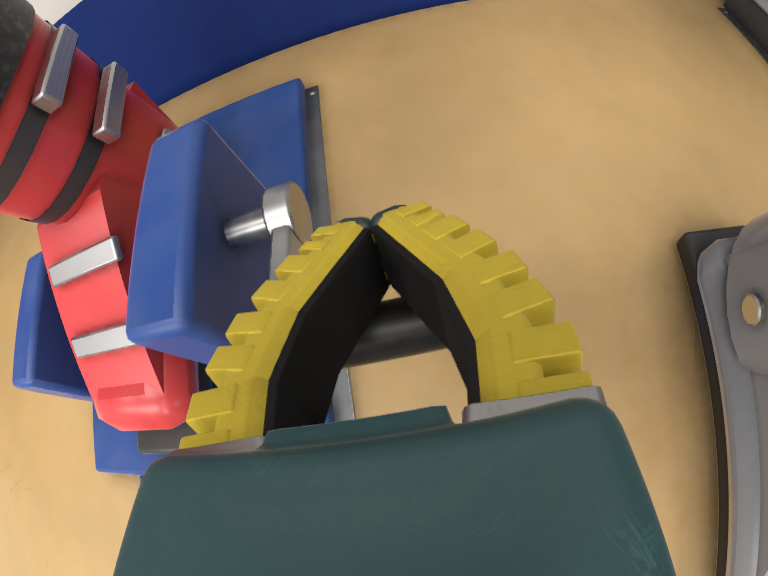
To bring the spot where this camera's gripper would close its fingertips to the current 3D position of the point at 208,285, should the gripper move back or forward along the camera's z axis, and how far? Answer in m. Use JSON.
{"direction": "forward", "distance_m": 0.026}

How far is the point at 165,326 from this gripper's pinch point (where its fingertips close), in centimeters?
9.4

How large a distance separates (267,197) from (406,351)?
98 millimetres

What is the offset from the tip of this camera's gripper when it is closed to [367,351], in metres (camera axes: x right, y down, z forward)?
(-0.005, 0.035, -0.003)

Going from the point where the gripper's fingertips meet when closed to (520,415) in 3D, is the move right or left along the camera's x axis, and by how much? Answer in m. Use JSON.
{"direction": "right", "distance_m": 0.019}

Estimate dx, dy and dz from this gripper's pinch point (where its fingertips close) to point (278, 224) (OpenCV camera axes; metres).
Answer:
(-0.047, -0.016, 0.036)

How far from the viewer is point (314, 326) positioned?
10.4cm

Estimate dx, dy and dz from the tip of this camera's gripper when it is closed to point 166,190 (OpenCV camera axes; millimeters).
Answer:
(-105, -34, 30)

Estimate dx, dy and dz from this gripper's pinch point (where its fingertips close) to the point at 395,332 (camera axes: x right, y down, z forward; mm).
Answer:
(5, 28, -6)

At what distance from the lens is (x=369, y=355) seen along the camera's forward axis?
138 mm

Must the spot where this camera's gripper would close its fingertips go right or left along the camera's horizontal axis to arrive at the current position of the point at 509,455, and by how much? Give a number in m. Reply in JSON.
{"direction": "right", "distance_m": 0.016}

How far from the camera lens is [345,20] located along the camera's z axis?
1.413 ft

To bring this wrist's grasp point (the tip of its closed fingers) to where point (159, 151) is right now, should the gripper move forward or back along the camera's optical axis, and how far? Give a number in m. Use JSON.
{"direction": "forward", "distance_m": 0.043}

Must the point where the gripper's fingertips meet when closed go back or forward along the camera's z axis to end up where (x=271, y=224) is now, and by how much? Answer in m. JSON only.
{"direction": "forward", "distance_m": 0.036}

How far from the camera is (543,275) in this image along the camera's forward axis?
10.91 inches

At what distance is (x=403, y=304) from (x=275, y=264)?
0.203 ft

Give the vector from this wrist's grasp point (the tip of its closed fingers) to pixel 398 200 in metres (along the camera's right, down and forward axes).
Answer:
(0.013, -0.059, 0.184)

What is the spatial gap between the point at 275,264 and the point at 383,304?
54mm

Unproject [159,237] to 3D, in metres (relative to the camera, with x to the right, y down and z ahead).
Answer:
(-0.103, -0.023, 0.161)

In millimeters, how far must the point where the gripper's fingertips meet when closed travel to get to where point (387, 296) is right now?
161
